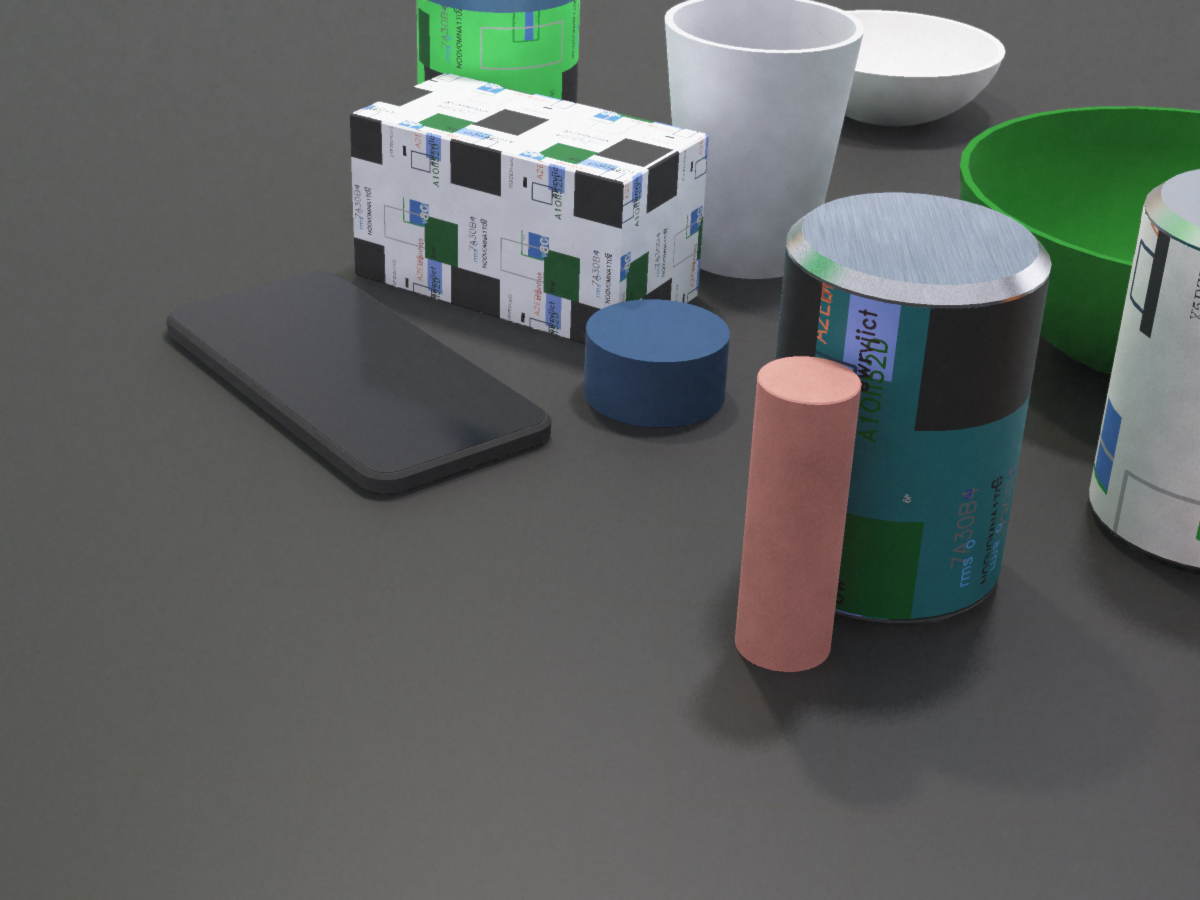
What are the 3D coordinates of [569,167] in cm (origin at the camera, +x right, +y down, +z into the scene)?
(-1.1, -10.3, 67.1)

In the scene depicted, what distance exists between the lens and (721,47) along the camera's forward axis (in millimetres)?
703

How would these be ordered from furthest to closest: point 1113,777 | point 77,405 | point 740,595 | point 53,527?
point 77,405 → point 53,527 → point 740,595 → point 1113,777

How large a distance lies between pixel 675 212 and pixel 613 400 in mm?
96

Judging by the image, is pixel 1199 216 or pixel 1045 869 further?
pixel 1199 216

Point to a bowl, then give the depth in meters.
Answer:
[918, 55], 0.974 meters

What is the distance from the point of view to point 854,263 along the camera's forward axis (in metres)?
0.500

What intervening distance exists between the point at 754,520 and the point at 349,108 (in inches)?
19.23

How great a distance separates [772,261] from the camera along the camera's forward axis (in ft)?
2.475

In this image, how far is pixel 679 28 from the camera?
0.748 meters

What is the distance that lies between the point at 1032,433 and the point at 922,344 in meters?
0.172

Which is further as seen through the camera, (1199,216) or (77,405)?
(77,405)

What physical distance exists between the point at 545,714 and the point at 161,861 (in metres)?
0.110

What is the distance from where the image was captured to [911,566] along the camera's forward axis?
0.528 metres

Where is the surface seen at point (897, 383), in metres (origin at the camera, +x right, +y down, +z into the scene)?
(0.081, -0.018, 0.500)

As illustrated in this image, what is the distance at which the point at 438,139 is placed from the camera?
696mm

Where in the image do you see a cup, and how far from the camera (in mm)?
(760, 117), 715 mm

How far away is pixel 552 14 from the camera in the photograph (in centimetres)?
75.4

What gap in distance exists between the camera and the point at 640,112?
36.71 inches
